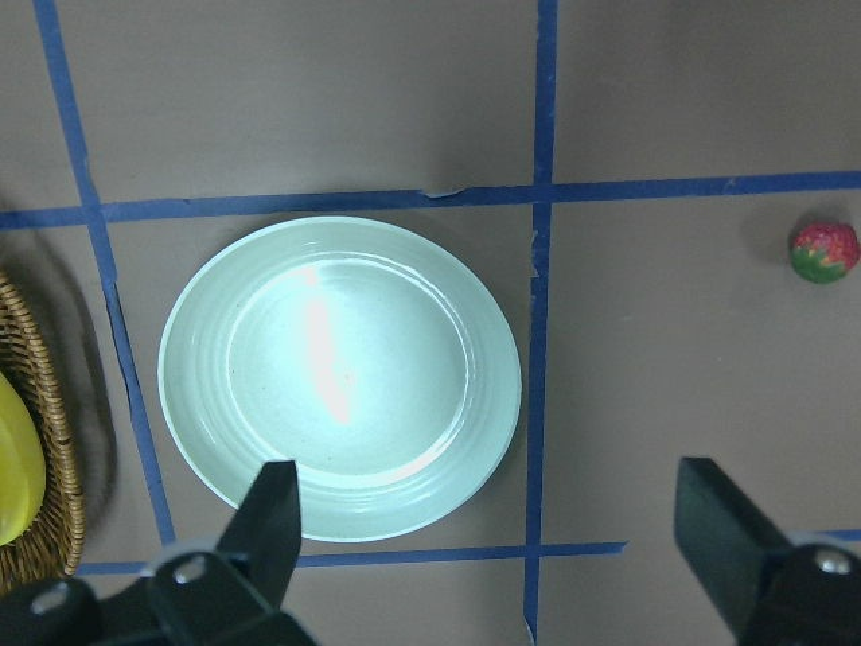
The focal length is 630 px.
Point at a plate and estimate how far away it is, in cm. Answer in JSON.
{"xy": [337, 346], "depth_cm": 35.5}
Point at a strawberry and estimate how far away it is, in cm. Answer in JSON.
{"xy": [826, 249], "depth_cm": 32.0}
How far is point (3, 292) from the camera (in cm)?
30.9
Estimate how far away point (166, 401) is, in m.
0.340
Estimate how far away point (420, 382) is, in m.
0.364
